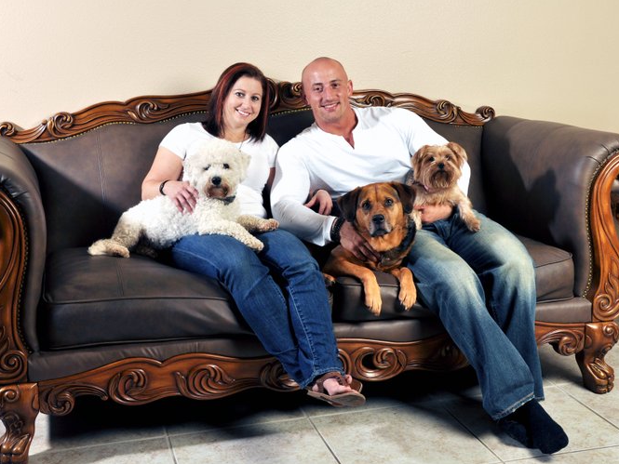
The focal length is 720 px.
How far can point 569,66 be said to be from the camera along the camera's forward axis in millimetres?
3379

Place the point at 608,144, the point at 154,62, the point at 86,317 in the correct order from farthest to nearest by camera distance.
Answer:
the point at 154,62, the point at 608,144, the point at 86,317

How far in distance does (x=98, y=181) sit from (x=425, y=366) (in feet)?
4.60

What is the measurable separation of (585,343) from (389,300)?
0.79 metres

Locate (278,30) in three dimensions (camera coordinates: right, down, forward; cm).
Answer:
(-13, -85, 303)

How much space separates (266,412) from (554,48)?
2.15m

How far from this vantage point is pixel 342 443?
7.15 ft

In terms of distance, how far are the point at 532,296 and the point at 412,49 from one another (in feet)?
4.53

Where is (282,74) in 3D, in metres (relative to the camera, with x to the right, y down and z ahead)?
(-0.12, -0.67, 3.07)

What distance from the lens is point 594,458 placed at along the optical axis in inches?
82.3

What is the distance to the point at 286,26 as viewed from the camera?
303cm

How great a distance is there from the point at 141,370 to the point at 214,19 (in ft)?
5.02

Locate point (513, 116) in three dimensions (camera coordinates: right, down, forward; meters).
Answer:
(0.92, -0.52, 3.27)

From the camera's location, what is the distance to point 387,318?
232 cm

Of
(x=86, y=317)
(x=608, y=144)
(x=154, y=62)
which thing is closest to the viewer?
(x=86, y=317)

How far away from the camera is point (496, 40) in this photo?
3.28 m

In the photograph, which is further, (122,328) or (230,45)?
(230,45)

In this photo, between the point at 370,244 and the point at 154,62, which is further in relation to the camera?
the point at 154,62

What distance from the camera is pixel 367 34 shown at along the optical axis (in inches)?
123

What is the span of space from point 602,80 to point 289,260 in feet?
6.76

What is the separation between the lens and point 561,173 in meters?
2.59

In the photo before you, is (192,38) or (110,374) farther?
(192,38)

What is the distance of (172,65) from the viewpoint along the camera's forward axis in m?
2.94
